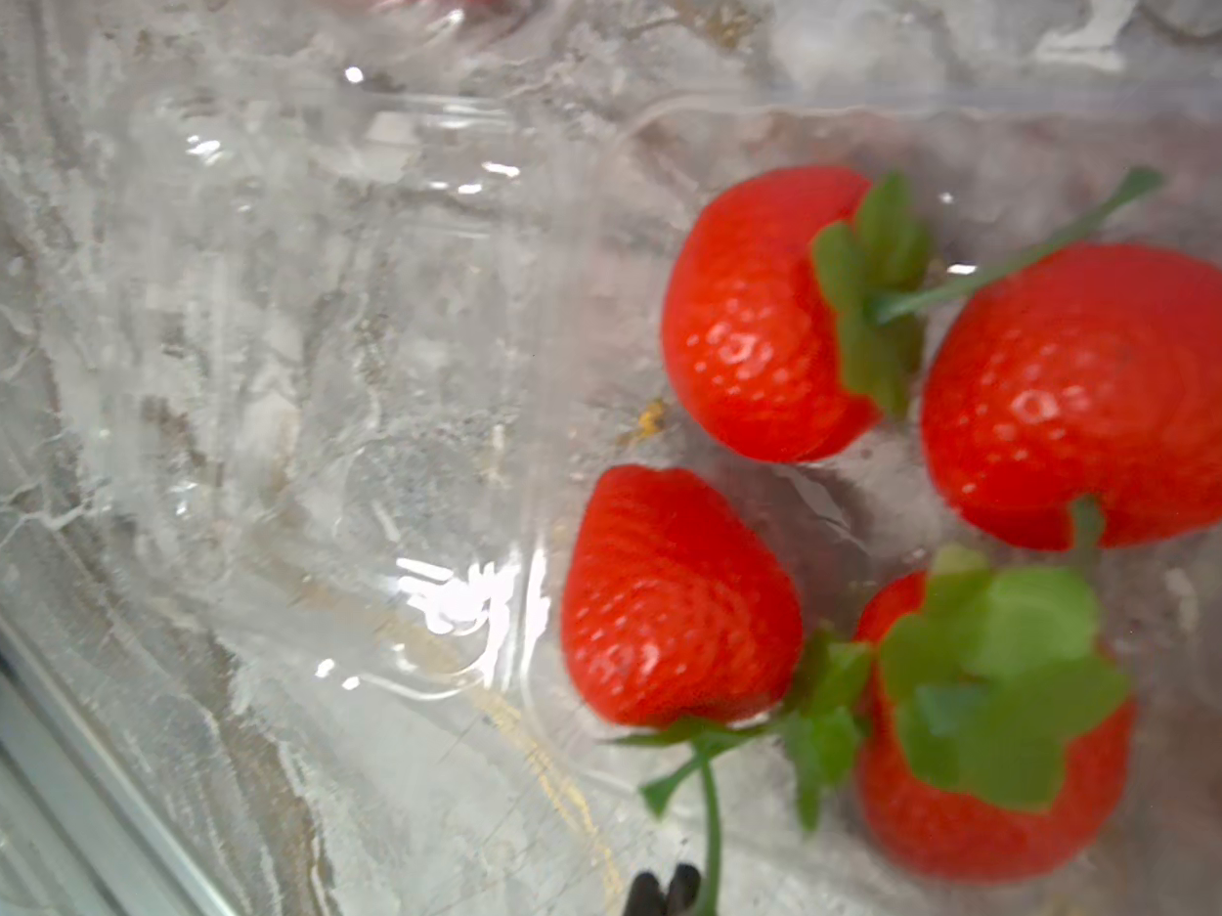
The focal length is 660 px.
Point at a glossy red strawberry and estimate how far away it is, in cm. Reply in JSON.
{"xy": [679, 608], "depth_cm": 9.6}
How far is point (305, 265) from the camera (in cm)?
16.5
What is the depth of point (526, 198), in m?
0.139
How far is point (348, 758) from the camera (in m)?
0.173
